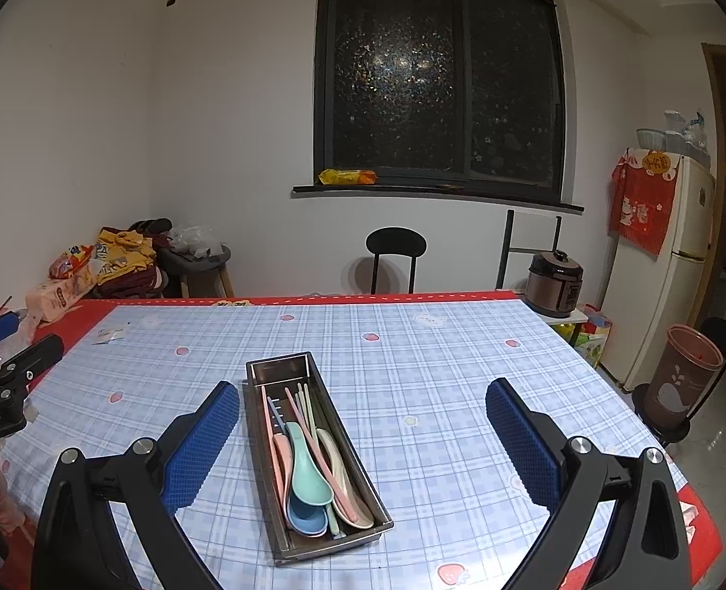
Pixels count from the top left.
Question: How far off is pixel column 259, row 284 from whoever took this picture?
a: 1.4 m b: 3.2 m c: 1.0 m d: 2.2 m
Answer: a

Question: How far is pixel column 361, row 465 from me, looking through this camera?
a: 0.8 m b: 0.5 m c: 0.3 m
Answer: c

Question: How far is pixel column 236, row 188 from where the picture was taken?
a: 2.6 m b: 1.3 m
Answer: b

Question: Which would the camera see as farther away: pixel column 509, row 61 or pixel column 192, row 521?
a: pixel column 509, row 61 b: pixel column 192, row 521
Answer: a

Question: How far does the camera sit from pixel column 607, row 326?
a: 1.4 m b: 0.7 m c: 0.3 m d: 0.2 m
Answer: a

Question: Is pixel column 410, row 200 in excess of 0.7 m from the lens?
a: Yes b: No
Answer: a

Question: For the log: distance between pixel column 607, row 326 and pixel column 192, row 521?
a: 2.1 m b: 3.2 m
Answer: a

